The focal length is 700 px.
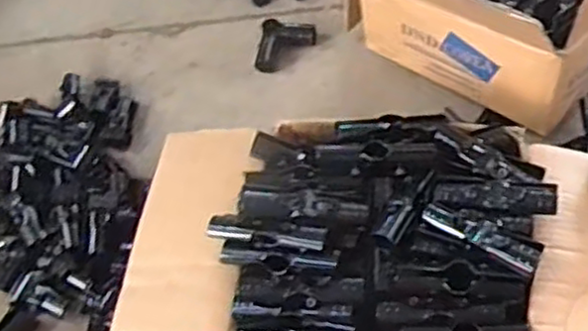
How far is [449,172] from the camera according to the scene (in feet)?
2.521

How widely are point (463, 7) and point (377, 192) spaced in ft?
0.926

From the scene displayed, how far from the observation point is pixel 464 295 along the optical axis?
2.279 feet

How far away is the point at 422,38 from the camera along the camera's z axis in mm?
955

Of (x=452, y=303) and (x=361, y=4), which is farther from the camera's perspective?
(x=361, y=4)

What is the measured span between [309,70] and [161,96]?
23.0 cm

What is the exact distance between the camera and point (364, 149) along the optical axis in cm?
78.3

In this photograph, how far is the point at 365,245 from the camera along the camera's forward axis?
2.448ft

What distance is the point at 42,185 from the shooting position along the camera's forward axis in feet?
3.265

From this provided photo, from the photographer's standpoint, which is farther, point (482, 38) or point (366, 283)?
point (482, 38)

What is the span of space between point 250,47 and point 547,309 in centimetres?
62.3

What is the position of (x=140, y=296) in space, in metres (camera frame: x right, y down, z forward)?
(-0.163, 0.144, 0.788)

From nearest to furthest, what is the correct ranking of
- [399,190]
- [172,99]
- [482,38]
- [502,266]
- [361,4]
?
[502,266] → [399,190] → [482,38] → [361,4] → [172,99]

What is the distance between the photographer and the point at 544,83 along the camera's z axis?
0.845 m

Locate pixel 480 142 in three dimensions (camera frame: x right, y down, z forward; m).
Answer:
(0.215, -0.027, 0.788)

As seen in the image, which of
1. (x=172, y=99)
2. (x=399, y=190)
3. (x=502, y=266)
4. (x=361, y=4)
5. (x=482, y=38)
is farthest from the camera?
(x=172, y=99)

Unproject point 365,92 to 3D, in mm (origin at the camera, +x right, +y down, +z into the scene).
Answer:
(110, -109, 1060)

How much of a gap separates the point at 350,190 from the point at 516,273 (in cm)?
20.3

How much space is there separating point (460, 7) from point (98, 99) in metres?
0.547

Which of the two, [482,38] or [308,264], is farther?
[482,38]

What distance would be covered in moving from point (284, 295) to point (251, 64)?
470 mm

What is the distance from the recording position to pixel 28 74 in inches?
46.39

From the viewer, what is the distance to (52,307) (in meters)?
0.953
